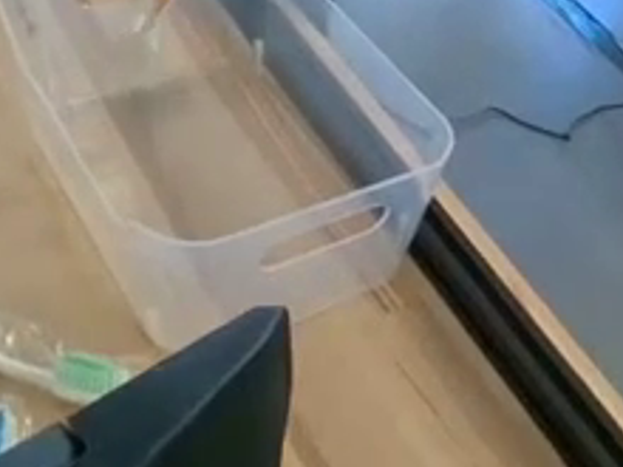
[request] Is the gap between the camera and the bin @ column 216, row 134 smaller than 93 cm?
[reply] Yes.
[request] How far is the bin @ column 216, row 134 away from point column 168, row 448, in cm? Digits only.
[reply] 42.6
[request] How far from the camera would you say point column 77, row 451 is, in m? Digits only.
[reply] 0.073
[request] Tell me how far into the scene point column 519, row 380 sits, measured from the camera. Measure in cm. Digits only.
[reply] 39.6
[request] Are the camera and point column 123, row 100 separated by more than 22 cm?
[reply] Yes.
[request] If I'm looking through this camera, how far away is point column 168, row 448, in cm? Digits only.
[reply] 7.4
